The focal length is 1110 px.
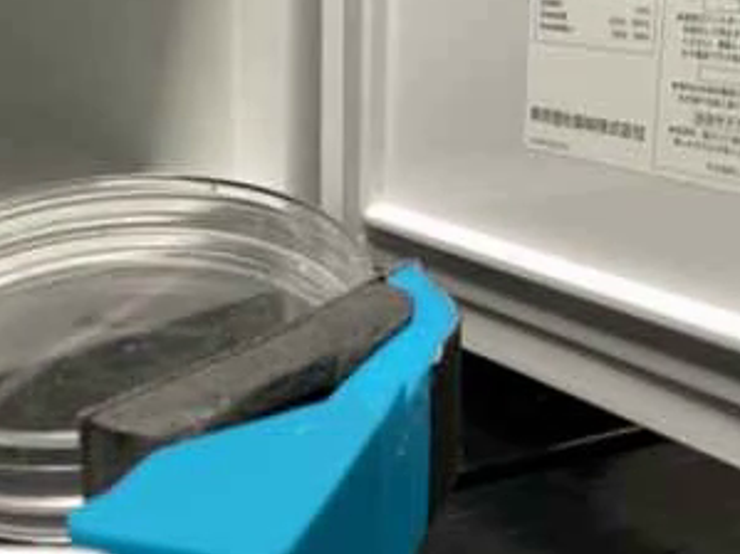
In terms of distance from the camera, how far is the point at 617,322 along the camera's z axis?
0.36 meters

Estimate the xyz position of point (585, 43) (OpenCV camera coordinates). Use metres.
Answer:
(0.069, -0.075, 0.350)

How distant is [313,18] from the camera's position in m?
0.46

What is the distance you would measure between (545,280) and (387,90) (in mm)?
113

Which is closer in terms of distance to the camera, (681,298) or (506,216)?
(681,298)

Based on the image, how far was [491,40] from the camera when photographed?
0.39 metres

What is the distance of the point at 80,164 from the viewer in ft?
1.88

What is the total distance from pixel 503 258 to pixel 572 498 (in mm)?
88

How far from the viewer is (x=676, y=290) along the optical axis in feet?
1.11

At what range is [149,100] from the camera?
21.50 inches

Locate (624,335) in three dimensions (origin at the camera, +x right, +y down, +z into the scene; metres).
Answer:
(0.082, 0.019, 0.359)

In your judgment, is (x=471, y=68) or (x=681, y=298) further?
(x=471, y=68)

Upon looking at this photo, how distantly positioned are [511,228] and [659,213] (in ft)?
0.23

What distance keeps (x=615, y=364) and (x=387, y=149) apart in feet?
0.45

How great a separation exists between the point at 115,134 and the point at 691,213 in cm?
33.6

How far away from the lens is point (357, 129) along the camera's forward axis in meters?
0.45

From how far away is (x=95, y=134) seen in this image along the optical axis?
584 mm

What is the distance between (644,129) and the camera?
337mm

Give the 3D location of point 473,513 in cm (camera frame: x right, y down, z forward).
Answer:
(3.6, 8.1, 39.1)

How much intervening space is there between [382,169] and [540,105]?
0.321 ft
